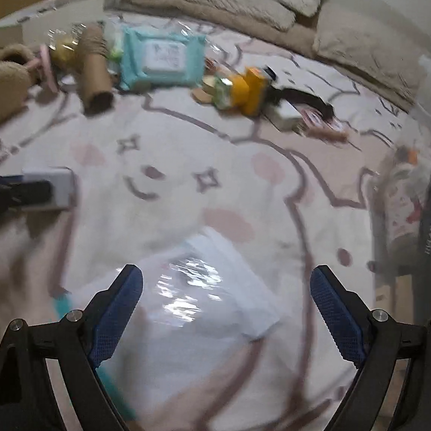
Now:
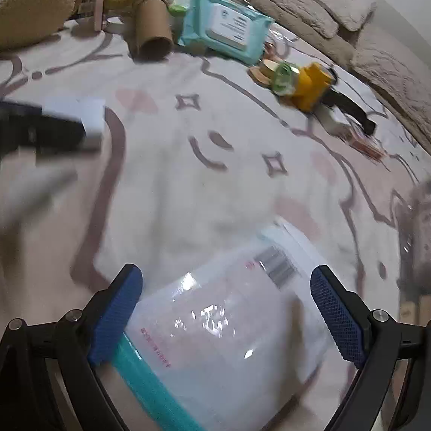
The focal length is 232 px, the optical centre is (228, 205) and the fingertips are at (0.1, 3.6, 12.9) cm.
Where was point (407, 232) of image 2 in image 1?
[380, 209]
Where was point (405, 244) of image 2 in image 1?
[378, 223]
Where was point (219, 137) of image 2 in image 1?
[153, 170]
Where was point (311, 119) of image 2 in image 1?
[258, 122]
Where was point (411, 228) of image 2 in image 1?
[383, 204]
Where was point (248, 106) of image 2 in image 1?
[185, 130]
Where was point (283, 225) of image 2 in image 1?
[208, 233]
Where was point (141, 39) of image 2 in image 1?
[87, 95]
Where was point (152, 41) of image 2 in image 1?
[94, 96]
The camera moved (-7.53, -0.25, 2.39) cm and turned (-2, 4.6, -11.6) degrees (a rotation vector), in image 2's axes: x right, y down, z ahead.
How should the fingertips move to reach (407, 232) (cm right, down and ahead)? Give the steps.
Same point in image 1: (380, 209)
Lens distortion: too large to triangulate
Estimated depth: about 24.3 cm
Right of the camera: about 24.3 cm
Down from the camera: about 3.6 cm
From the fingertips = (right, down, depth) - fingertips = (24.3, 3.6, 24.3) - (0.1, 3.6, 12.9) = (24.2, 0.0, 11.4) cm
If I closed now, would that point be between the fingertips? no
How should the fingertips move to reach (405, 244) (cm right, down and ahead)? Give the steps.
Same point in image 1: (378, 223)
Lens distortion: too large to triangulate
Estimated depth: about 23.7 cm
Right of the camera: about 23.3 cm
Down from the camera: about 5.2 cm
From the fingertips = (right, down, depth) - fingertips = (23.3, 5.2, 23.7) - (0.1, 3.6, 12.9) = (23.2, 1.6, 10.8) cm
If I closed now, would that point be between the fingertips? no
